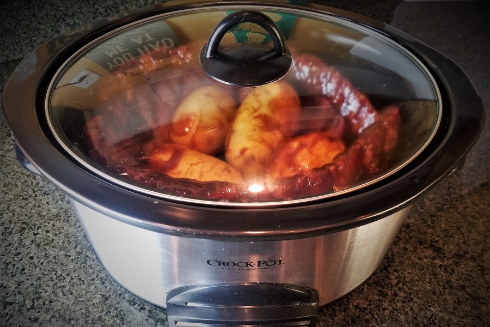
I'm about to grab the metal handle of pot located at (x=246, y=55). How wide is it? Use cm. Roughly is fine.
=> 8 centimeters
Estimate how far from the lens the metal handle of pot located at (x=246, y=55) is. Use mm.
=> 526 millimeters
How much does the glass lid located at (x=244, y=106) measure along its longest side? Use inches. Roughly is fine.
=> 13 inches
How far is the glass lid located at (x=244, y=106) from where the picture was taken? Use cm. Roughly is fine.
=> 51 centimeters
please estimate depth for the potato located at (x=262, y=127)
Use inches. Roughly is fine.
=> 20 inches
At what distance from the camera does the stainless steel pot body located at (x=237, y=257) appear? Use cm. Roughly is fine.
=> 45 centimeters
